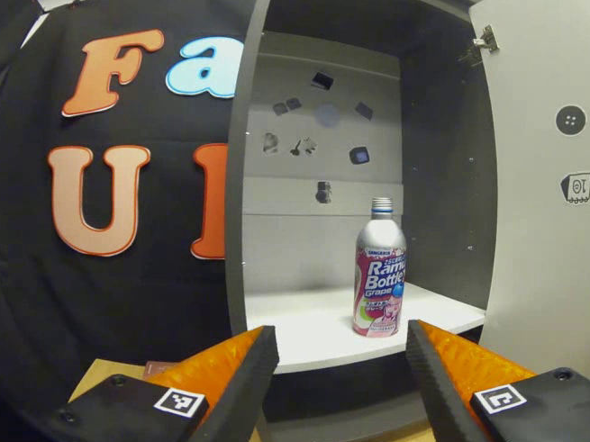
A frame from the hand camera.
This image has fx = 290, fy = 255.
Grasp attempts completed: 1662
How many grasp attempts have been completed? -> 1662 grasp attempts have been completed.
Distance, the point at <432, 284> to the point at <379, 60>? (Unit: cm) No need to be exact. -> My estimate is 59 centimeters.
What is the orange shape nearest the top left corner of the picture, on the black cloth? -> The letter F
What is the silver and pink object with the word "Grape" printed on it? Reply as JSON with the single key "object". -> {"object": "bottle"}
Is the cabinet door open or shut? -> The cabinet door is open.
